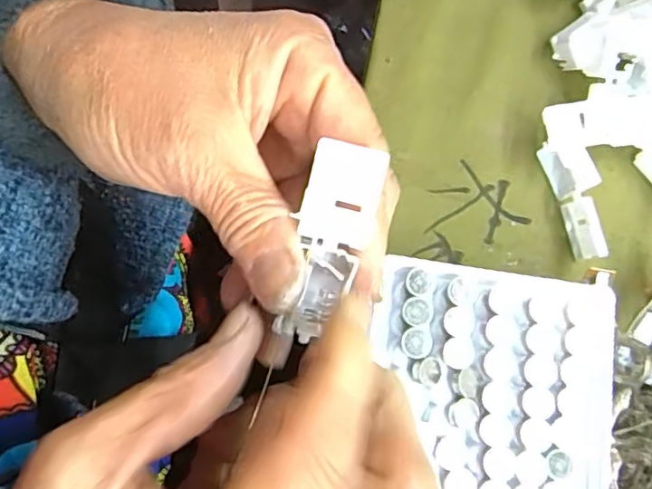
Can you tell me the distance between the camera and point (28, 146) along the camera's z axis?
0.210 m

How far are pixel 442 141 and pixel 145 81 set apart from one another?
6.05 inches

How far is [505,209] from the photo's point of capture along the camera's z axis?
0.271 meters

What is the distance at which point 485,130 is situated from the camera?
0.278m

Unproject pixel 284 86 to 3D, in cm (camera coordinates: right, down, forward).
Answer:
(-1.2, -4.5, 17.0)

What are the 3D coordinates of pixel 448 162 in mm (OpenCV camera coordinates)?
(57, -38, 274)

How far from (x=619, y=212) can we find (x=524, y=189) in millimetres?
45

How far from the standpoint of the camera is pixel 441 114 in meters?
0.280

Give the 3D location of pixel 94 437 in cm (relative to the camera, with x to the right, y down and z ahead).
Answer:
(-5.5, 4.6, 14.1)

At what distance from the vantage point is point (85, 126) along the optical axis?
168 millimetres

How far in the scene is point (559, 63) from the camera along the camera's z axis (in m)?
0.283

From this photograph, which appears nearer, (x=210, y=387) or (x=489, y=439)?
(x=210, y=387)

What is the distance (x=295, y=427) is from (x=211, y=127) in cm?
8.5

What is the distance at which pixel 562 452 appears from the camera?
216 mm

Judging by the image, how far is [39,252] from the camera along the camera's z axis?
20.4 centimetres

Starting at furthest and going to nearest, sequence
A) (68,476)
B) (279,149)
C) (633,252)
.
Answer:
(633,252)
(279,149)
(68,476)

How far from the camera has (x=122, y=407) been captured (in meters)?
0.145

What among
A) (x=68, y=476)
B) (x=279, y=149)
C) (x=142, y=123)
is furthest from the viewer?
(x=279, y=149)

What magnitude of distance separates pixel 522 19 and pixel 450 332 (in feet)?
0.549

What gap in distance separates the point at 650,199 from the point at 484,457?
0.493 feet

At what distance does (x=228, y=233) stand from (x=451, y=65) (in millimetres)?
169

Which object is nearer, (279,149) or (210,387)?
(210,387)

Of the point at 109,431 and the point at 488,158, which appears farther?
the point at 488,158
